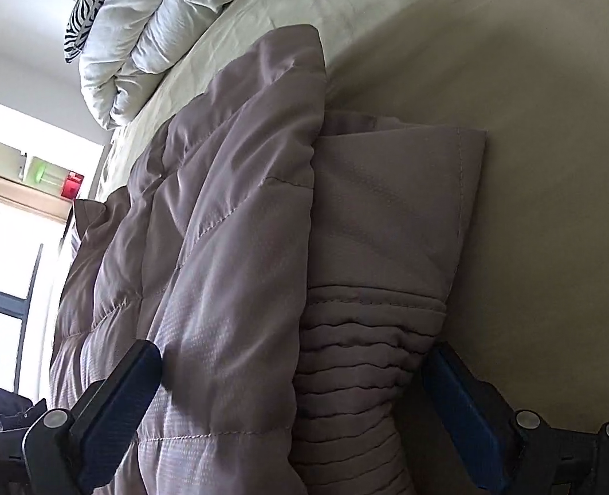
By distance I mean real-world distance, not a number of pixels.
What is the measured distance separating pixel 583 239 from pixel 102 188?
38.97 inches

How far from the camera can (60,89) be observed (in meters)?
1.541

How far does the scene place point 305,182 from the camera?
114 mm

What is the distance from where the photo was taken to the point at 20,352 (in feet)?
5.145

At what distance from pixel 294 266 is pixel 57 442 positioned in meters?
0.080

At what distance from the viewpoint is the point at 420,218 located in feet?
0.378

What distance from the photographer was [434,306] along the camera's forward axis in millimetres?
109

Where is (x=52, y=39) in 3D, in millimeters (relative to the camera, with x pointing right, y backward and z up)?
(-1378, -1312, 1156)

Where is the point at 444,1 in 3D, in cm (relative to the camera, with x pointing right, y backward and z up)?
(8.9, -16.8, 15.3)

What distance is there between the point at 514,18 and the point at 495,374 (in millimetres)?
169

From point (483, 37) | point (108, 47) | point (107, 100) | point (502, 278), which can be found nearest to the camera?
point (502, 278)

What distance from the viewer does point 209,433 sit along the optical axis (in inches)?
3.50

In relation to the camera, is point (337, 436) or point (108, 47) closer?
point (337, 436)

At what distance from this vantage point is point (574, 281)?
3.64 inches

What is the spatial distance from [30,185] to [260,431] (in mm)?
2519

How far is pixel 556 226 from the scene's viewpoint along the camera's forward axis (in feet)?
0.335

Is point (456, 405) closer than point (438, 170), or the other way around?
point (456, 405)

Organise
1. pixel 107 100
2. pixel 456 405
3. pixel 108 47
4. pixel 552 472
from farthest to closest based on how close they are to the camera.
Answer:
pixel 107 100 > pixel 108 47 > pixel 456 405 > pixel 552 472

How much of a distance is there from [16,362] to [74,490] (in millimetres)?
2353

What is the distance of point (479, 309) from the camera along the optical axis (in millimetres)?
116

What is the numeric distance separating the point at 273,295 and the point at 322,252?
0.071 ft

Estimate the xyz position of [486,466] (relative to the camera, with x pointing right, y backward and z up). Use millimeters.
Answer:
(45, -65, -53)

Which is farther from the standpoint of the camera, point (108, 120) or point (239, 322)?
point (108, 120)
